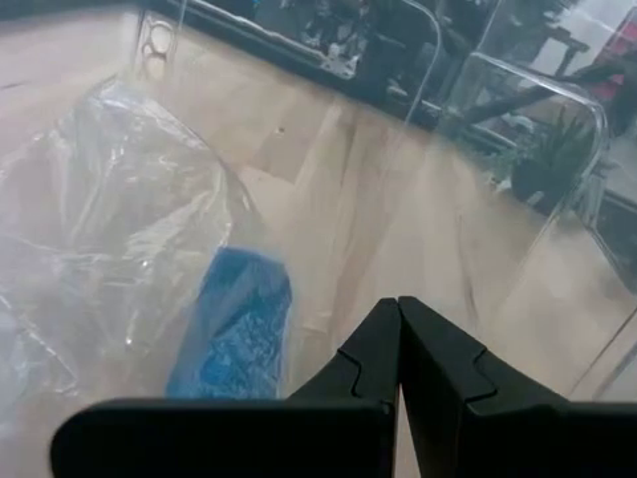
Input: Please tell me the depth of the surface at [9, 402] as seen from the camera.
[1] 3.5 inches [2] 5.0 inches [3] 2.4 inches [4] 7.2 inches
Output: [4] 7.2 inches
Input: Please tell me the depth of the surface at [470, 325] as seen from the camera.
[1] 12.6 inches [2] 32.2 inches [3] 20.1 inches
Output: [1] 12.6 inches
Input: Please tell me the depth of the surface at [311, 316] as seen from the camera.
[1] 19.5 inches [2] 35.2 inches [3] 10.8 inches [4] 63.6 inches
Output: [3] 10.8 inches
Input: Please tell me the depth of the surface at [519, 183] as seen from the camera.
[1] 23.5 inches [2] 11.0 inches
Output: [1] 23.5 inches
